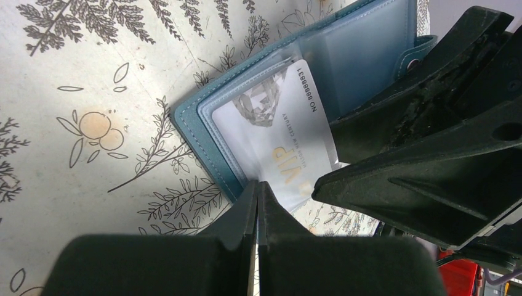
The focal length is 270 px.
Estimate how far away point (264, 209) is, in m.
0.097
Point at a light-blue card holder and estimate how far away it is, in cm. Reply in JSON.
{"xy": [359, 46], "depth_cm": 14.1}
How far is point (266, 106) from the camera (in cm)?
13.1
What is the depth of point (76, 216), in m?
0.093
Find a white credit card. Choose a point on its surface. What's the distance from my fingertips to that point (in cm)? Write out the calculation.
Where the fingertips would meet: at (258, 184), depth ≈ 14.9 cm
White credit card: at (271, 123), depth ≈ 13.5 cm
Ahead = object depth - fingertip depth = 13.5 - 14.9 = -1.4 cm
Right of the fingertips ≈ 0.7 cm
Down from the fingertips ≈ -3.3 cm
Straight-line distance = sqrt(ahead^2 + right^2 + down^2) = sqrt((-1.4)^2 + 0.7^2 + (-3.3)^2) = 3.7 cm
